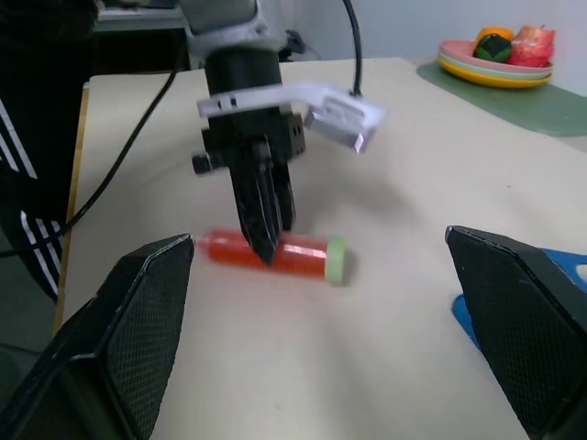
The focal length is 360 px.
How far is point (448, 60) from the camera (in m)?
0.654
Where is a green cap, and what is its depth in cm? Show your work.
Pixel: (337, 247)
Opposite edges: (333, 282), (337, 236)
Size in pixels = sqrt((337 - 333)**2 + (282 - 236)**2) = 46 px
True size ~ 3.4 cm
Depth = focal length * true size / size in pixels = 360 * 3.4 / 46 = 26.6 cm
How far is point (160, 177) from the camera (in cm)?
36.9
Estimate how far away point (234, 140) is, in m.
0.228
